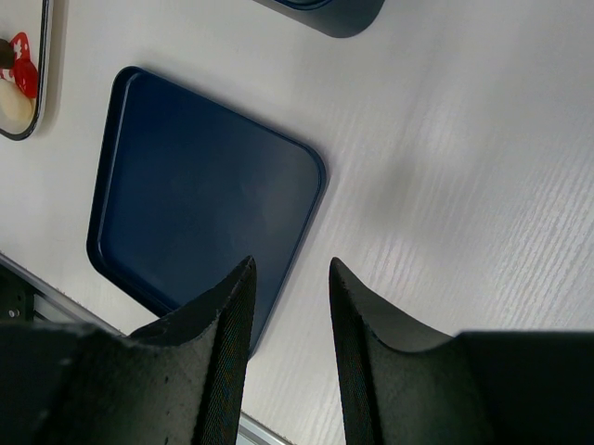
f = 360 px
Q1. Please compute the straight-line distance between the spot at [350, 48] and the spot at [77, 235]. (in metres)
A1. 0.303 metres

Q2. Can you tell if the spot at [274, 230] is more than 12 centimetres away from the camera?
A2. yes

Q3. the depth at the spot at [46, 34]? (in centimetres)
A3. 28.7 centimetres

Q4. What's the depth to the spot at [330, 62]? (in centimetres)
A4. 21.5 centimetres

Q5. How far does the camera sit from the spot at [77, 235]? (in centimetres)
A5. 34.9 centimetres

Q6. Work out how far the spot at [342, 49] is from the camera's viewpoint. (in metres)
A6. 0.211 metres

